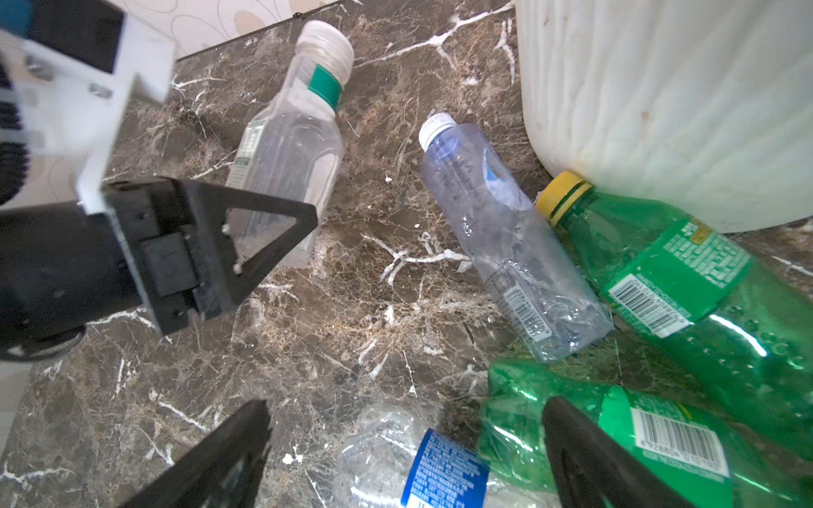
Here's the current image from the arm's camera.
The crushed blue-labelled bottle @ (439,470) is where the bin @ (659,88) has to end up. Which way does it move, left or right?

left

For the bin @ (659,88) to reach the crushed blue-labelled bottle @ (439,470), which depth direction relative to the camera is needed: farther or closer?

farther

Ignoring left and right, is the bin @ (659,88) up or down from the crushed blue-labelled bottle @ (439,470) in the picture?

up

